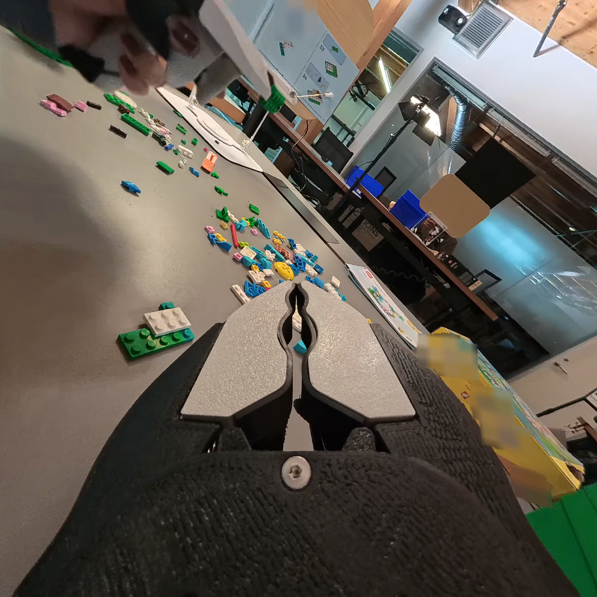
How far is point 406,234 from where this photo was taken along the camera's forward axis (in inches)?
62.60

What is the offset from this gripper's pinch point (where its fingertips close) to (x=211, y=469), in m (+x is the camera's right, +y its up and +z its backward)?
(-0.017, -0.044, 0.094)

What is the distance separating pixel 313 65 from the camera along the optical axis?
0.509 m

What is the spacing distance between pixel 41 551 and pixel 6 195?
189mm

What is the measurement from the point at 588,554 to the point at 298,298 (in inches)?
14.04

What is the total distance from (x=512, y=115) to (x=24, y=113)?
4.286 metres

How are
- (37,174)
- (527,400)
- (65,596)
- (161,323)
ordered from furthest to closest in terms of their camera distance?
1. (527,400)
2. (37,174)
3. (161,323)
4. (65,596)

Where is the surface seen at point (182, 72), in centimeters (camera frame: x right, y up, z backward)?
(-8.1, 15.6, -17.4)

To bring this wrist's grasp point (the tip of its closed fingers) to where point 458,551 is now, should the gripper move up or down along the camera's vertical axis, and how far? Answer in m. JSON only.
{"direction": "down", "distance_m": 0.050}

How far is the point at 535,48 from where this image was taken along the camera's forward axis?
271.6cm

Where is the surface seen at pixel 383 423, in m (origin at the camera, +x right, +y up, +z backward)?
(0.021, -0.031, -0.062)

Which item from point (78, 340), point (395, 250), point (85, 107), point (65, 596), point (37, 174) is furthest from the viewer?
point (395, 250)

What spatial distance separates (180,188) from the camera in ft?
0.986

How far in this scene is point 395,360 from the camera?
0.258 feet

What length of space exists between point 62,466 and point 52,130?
0.909 ft

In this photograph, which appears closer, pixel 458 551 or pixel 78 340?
pixel 458 551

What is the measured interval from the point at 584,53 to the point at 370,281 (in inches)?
162.98

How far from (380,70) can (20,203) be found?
16.080 feet

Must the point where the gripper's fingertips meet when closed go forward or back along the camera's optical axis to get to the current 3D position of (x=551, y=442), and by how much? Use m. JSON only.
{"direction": "forward", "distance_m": 0.262}

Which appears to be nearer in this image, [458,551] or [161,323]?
[458,551]

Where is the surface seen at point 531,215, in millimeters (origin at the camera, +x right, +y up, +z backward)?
(2840, 1011, -3056)

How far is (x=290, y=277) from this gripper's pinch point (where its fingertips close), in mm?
186

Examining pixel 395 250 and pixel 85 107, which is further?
pixel 395 250

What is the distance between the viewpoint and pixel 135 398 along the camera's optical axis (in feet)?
0.417

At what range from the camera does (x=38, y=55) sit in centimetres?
29.0

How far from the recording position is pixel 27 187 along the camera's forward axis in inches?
6.58

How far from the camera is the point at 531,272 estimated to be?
3115mm
